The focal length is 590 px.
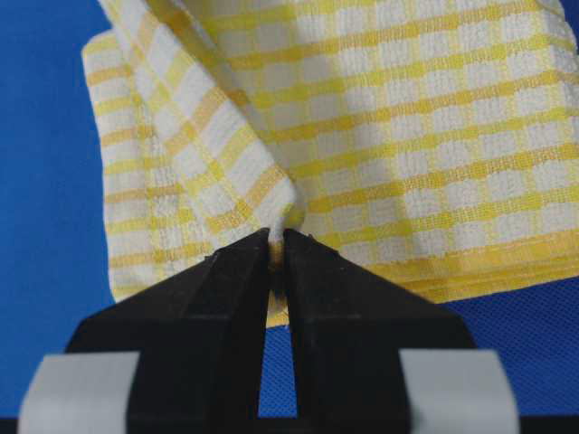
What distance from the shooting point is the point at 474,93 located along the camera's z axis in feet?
0.679

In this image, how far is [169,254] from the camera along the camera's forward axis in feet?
0.674

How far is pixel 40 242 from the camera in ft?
0.795

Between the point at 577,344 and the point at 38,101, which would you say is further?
the point at 38,101

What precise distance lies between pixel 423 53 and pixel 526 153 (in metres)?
0.051

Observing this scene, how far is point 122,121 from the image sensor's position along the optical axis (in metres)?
0.225

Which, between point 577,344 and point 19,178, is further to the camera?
point 19,178

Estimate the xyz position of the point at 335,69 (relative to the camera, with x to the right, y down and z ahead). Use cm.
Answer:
(1.8, -5.7, 21.5)

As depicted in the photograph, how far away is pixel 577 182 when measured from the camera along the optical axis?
0.194m

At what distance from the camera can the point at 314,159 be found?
0.688 ft

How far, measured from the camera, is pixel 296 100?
0.214 m

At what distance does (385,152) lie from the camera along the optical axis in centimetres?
20.7

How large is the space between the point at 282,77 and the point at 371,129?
3.8 centimetres

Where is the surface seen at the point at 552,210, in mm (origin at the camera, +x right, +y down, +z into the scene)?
(88, -5, 194)

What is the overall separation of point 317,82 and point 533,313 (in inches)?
4.33

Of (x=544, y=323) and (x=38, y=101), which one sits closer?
(x=544, y=323)

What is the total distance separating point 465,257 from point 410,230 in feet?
0.066

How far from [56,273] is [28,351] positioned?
0.107ft

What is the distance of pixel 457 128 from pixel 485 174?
0.019 meters

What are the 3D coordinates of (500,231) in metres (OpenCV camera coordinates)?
(0.072, 0.002, 0.196)

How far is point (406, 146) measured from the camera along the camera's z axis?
206 millimetres
